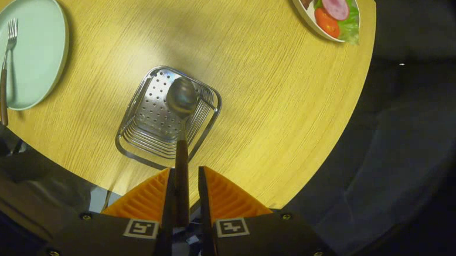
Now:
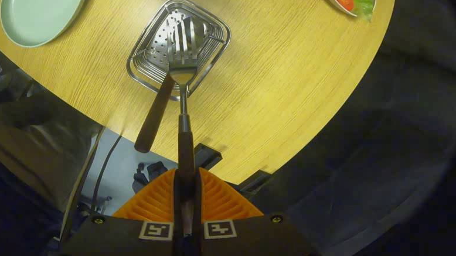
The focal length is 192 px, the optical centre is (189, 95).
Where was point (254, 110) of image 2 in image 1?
[254, 159]
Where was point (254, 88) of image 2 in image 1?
[251, 138]
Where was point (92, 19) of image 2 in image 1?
[75, 82]
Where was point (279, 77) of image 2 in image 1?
[275, 123]
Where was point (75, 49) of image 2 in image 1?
[63, 114]
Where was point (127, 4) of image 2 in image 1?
[110, 65]
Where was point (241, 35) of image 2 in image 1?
[231, 89]
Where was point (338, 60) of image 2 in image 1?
[331, 92]
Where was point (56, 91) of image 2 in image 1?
[49, 155]
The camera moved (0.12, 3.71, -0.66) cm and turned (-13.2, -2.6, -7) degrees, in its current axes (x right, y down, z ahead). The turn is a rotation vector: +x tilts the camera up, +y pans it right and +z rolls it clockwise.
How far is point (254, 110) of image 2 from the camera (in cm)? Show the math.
Match in image 1: (254, 159)
Lens distortion: too large to triangulate
Depth by eye: about 31.4 cm
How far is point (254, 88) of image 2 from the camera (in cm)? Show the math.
Match in image 1: (251, 138)
Lens distortion: too large to triangulate
Depth by eye: about 29.8 cm
